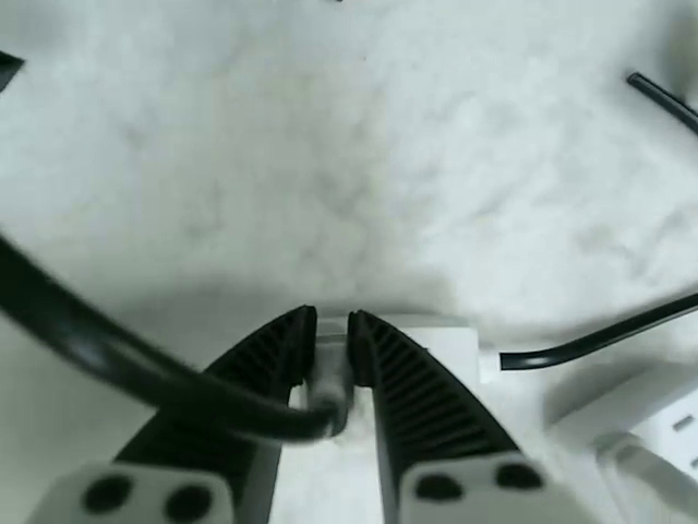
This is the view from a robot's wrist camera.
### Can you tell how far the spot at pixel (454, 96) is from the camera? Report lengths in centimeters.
Around 15.3 cm.

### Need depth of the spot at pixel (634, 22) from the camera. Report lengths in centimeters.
Around 16.1 cm.

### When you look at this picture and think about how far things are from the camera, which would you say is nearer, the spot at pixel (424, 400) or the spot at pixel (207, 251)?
The spot at pixel (424, 400).

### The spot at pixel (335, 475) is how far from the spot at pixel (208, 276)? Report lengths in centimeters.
Around 6.9 cm.

